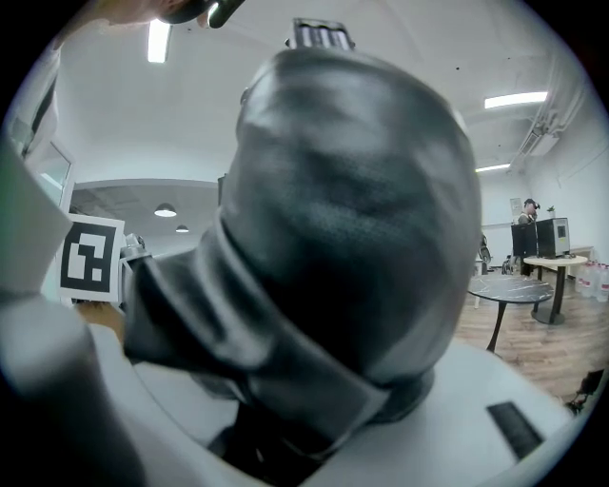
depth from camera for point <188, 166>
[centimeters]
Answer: roughly 150.0 cm
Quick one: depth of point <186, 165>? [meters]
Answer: roughly 1.472 m
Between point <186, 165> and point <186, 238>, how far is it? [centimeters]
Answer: roughly 382.8 cm
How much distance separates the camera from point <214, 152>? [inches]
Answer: roughly 69.0 in
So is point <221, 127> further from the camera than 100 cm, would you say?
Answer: yes
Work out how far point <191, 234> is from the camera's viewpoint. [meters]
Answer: roughly 4.345 m
